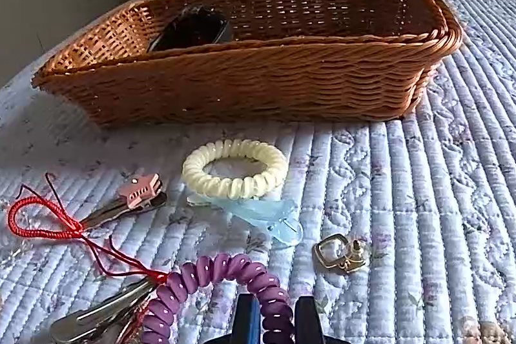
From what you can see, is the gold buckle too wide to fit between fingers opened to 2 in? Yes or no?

No

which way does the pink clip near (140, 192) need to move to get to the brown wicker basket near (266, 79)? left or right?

Right

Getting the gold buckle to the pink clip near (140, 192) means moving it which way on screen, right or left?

Left

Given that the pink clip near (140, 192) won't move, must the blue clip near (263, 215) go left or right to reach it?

Left

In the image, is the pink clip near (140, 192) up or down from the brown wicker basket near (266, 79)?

Down

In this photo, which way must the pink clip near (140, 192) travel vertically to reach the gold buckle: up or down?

Down

